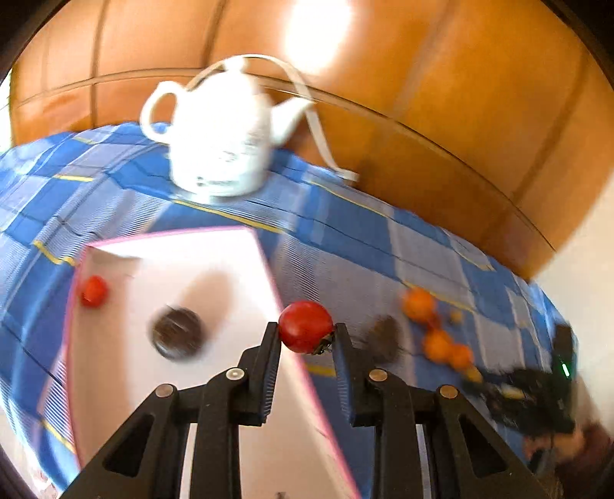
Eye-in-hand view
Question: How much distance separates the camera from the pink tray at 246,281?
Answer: 0.231 metres.

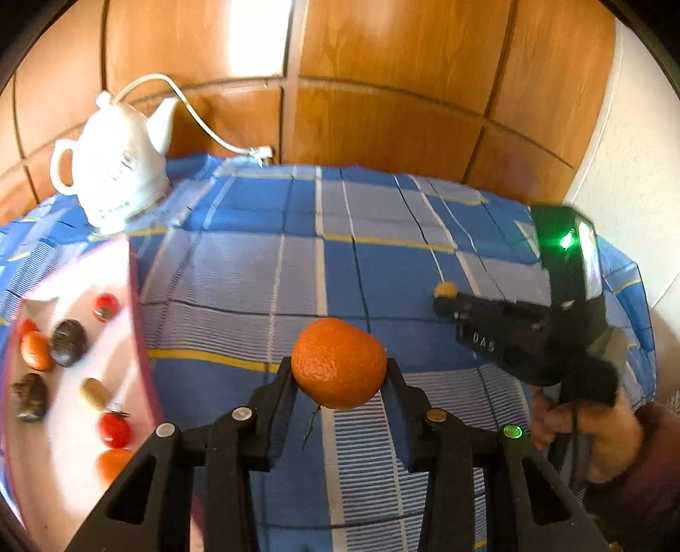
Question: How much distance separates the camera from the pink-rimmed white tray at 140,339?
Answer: 0.153 metres.

